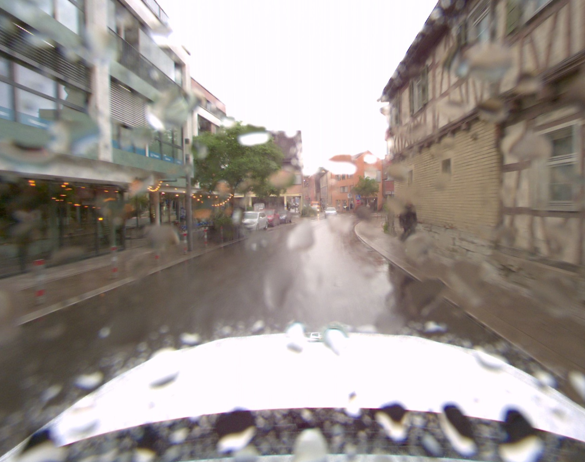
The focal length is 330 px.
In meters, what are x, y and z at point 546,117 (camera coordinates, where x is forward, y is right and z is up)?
(5.02, 4.20, 1.84)

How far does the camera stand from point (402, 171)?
13.6 meters

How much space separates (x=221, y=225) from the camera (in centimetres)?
1737

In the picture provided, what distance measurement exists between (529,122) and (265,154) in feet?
48.9

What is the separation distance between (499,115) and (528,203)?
6.32 ft

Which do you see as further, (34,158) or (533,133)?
(34,158)

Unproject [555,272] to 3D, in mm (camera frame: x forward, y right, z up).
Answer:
(4810, 4031, -635)

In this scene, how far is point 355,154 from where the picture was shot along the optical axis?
7033cm

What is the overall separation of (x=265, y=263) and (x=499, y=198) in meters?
6.16

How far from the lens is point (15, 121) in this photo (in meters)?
7.65

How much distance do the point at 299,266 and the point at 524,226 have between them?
5.25 m

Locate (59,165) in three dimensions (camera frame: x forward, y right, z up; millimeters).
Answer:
(8975, -6075, 1736)

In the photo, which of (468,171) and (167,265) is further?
(167,265)

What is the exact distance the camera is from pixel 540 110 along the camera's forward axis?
5.18 metres

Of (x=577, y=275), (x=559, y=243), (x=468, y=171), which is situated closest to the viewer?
(x=577, y=275)

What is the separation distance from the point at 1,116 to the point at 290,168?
45.0 m

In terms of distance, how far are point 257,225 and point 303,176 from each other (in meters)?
29.9

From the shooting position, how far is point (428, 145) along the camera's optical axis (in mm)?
10248

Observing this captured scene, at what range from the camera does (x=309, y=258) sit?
10.1 meters

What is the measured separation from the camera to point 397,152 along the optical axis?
1358 cm

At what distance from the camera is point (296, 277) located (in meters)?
7.47

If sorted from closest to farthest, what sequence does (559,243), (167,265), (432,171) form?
1. (559,243)
2. (432,171)
3. (167,265)

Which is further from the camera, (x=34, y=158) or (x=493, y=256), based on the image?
(x=34, y=158)
